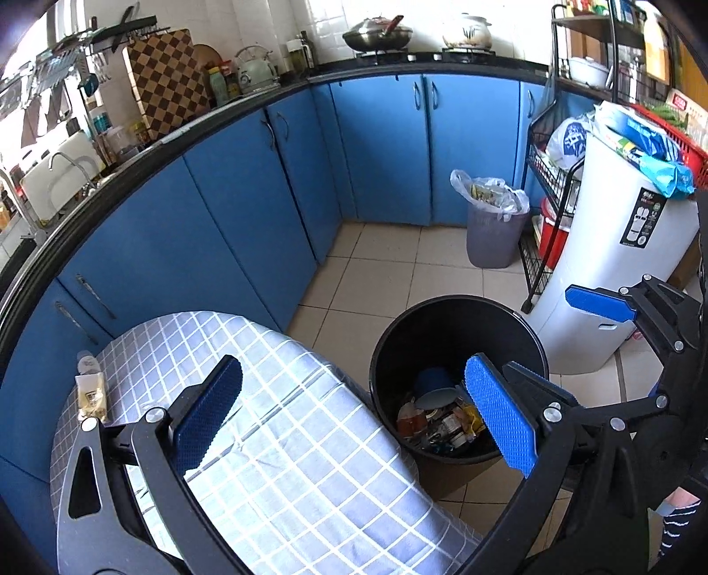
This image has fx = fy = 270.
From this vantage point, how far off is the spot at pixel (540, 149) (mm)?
741mm.

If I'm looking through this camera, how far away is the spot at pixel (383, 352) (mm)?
337mm.

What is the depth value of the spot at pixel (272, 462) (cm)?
18.7cm.

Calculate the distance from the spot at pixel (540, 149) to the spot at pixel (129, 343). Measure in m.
1.261m.

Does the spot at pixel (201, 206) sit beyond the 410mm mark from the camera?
Yep.

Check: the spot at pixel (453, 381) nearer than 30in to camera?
Yep.

